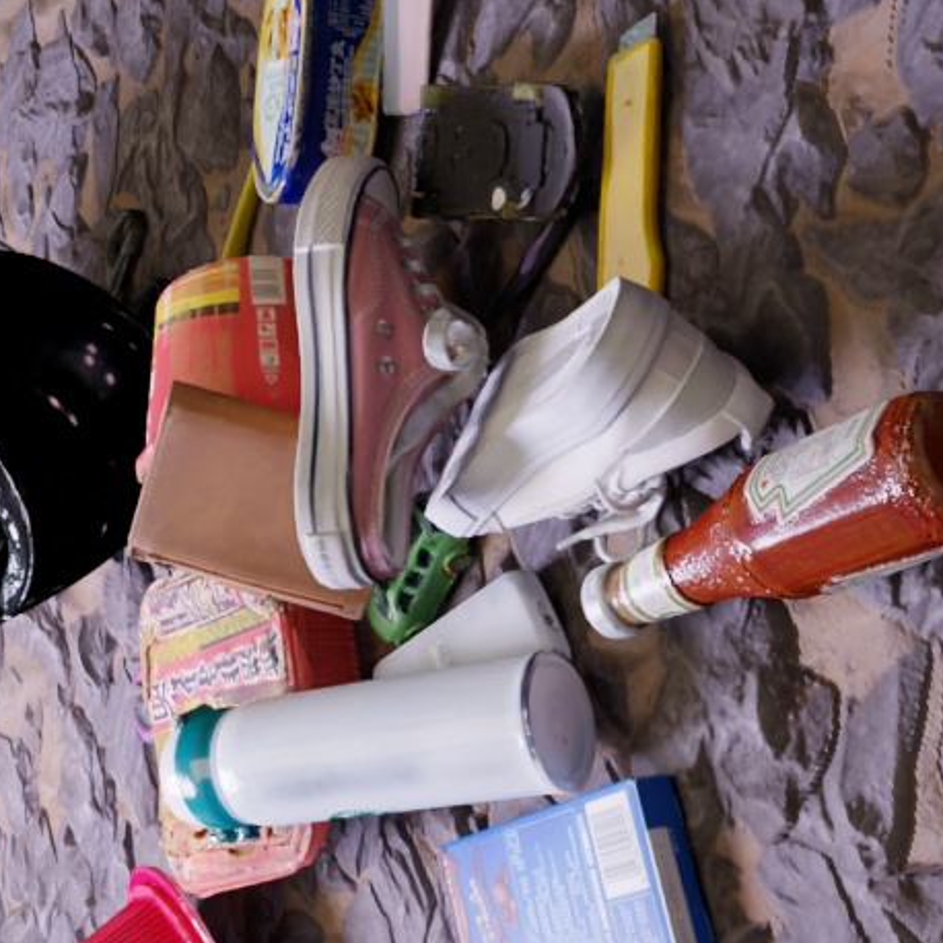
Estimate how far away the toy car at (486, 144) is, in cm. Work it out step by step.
Edge pixels: (413, 162), (583, 161)
Real size parallel to the image plane: about 8.5 cm
Apparent size = sqrt((583 - 413)^2 + (162 - 161)^2) = 170 px
Focal length: about 1890 px
Depth = focal length * real size / apparent size = 1890 * 8.5 / 170 = 94.5 cm
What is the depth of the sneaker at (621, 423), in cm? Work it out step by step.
Edge pixels: (441, 531), (712, 339)
Real size parallel to the image plane: about 15.1 cm
Apparent size = sqrt((712 - 441)^2 + (531 - 339)^2) = 332 px
Depth = focal length * real size / apparent size = 1890 * 15.1 / 332 = 86.0 cm
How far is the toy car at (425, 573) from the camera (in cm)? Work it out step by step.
Edge pixels: (456, 536), (387, 647)
Real size parallel to the image plane: about 6.9 cm
Apparent size = sqrt((456 - 387)^2 + (647 - 536)^2) = 131 px
Depth = focal length * real size / apparent size = 1890 * 6.9 / 131 = 99.5 cm
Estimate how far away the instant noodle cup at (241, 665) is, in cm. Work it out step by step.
Edge pixels: (202, 574), (202, 897)
Real size parallel to the image plane: about 18.4 cm
Apparent size = 897 - 574 = 323 px
Depth = focal length * real size / apparent size = 1890 * 18.4 / 323 = 107.7 cm
